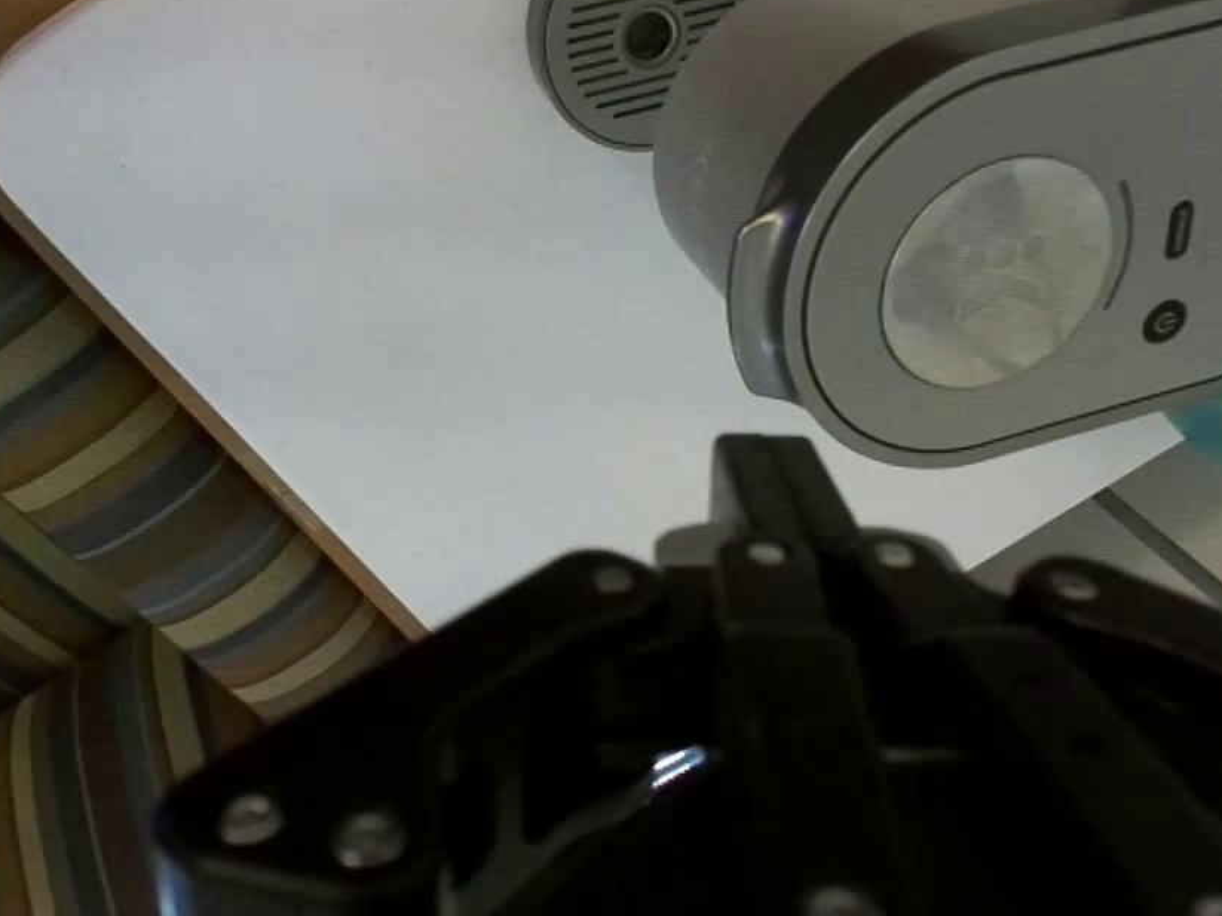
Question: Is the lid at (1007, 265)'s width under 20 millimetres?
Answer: No.

